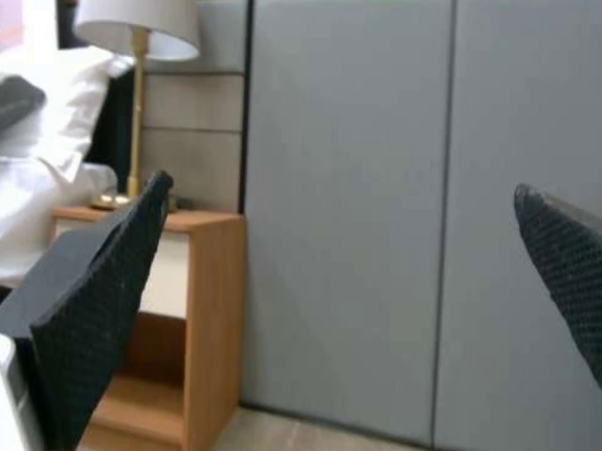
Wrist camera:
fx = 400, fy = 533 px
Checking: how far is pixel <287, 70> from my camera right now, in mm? 1107
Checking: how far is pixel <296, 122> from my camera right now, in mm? 1105
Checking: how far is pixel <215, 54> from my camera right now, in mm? 1170
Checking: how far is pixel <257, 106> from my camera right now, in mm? 1138
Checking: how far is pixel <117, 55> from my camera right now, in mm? 1198
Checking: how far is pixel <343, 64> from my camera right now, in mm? 1060
